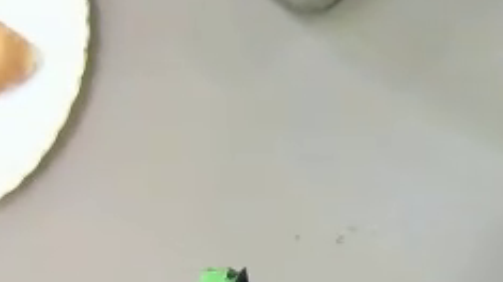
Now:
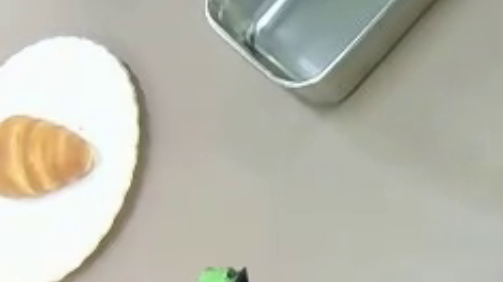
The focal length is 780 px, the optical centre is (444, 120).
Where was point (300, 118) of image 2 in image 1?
[280, 24]
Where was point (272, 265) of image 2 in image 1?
[245, 196]
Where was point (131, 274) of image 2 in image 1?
[76, 197]
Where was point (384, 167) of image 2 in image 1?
[374, 86]
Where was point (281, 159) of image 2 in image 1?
[254, 70]
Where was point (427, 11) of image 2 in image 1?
out of view
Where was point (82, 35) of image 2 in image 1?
out of view
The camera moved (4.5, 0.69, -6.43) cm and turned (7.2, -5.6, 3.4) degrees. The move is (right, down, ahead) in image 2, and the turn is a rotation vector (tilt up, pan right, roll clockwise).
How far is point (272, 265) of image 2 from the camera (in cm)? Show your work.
Same point in image 1: (245, 196)
Lens distortion: too large to triangulate
Estimated depth ≈ 52.1 cm
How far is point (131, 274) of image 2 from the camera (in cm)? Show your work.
Same point in image 1: (76, 197)
Lens distortion: too large to triangulate
Estimated depth ≈ 53.6 cm
